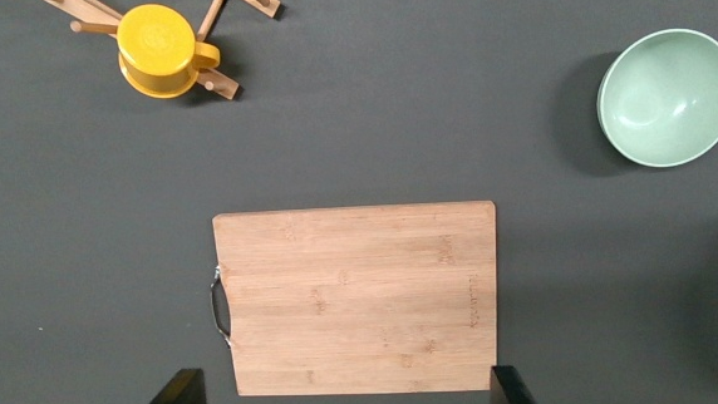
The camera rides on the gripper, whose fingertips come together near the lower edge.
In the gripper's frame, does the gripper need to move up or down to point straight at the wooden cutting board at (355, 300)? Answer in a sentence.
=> To aim directly at the wooden cutting board at (355, 300), the end effector must shift, in its own frame, down.
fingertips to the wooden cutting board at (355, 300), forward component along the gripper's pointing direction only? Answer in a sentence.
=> In the pointing direction, the distance still to close between the jaws and the wooden cutting board at (355, 300) is 0.423 meters.
